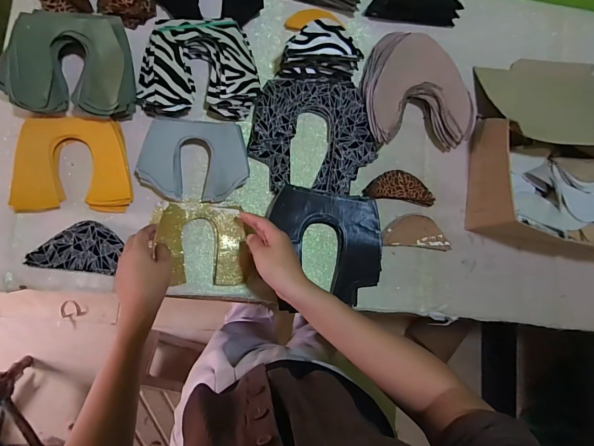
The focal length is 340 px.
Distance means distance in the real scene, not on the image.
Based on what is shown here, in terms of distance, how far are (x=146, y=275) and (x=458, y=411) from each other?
35.5cm

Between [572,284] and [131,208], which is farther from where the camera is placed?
[572,284]

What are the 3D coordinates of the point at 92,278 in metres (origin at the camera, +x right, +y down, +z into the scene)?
(-0.305, 0.082, 0.483)

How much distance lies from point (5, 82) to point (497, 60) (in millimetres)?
800

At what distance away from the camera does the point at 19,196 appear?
0.443 m

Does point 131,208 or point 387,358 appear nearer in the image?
point 387,358

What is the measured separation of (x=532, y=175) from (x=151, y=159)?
640 millimetres

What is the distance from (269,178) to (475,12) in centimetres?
48.8

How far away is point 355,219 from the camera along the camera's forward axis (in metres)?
0.548

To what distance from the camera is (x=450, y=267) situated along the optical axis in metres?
0.599

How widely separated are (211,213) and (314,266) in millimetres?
185

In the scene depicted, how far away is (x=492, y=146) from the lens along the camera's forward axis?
0.559m

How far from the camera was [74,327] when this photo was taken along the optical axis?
1.077 metres

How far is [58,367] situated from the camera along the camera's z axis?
105.9cm

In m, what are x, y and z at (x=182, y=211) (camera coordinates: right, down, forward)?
(-0.172, -0.017, 0.497)

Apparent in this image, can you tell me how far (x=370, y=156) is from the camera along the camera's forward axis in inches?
22.03

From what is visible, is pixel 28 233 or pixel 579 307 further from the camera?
pixel 579 307

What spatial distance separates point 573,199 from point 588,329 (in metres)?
0.227

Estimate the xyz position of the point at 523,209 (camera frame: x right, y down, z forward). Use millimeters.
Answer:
(380, -22, 609)

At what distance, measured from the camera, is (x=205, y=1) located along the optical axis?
0.539m

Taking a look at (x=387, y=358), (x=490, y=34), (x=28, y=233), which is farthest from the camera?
(x=490, y=34)

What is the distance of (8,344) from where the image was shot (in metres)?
1.025

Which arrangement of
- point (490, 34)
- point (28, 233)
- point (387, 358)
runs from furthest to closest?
1. point (490, 34)
2. point (28, 233)
3. point (387, 358)
